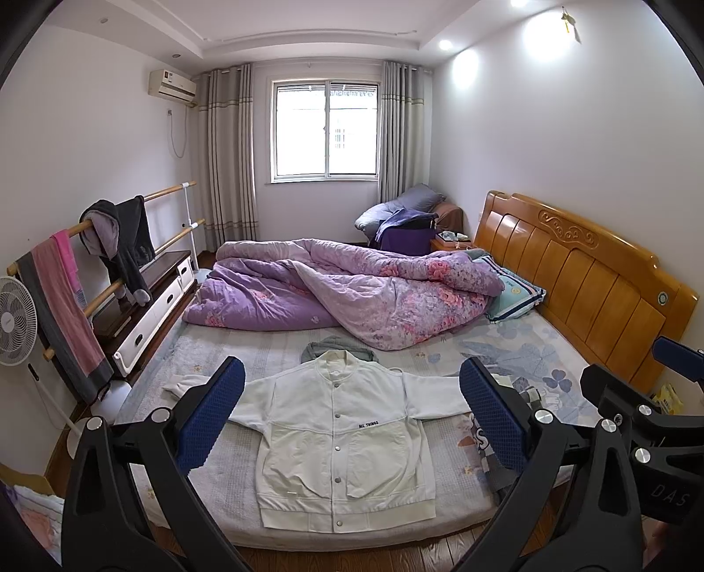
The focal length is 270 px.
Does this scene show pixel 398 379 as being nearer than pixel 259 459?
No

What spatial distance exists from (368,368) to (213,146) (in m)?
2.493

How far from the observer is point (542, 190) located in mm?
1032

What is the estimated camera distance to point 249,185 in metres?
2.385

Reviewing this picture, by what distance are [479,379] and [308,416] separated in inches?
23.33

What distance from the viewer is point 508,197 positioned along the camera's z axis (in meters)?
1.280

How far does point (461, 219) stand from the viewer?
6.578 feet

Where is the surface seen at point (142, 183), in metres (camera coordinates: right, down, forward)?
(-1.515, -0.732, 1.399)

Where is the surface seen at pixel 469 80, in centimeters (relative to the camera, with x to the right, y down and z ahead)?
(88.3, -153.0, 143.4)

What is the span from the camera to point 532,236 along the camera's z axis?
1.071 m

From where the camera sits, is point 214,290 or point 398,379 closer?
point 398,379

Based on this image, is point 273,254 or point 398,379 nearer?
point 398,379

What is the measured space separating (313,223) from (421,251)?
1.276 meters

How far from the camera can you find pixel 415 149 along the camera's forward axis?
2402mm

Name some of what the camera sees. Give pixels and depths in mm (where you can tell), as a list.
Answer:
- grey garment [339, 346]: 859 mm
- purple quilt [352, 295]: 954 mm
- white snap-button jacket [339, 436]: 557 mm
- bed [250, 364]: 761 mm
- clothes rail [78, 229]

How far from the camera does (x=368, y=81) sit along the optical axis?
208.1 centimetres

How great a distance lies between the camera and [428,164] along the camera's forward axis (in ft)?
8.179

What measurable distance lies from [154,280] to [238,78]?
6.464 feet
